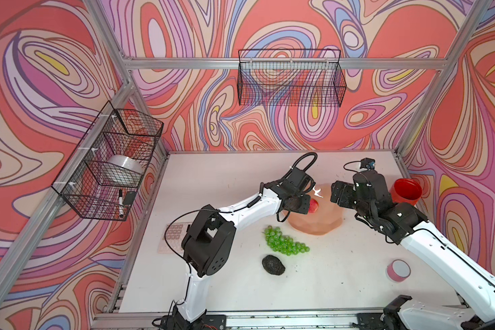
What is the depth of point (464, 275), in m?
0.436
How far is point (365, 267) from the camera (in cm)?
87.4
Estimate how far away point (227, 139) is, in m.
1.223
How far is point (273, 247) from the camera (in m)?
0.889
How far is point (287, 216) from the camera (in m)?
0.826
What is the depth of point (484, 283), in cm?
42.6
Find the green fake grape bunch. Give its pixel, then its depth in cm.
(275, 239), 87.8 cm
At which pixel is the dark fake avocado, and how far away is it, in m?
(271, 263), 0.828 m
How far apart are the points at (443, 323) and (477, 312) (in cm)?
11.8
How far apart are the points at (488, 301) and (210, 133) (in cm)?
110.0
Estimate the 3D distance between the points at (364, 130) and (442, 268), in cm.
82.9
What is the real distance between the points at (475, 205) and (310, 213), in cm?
54.8
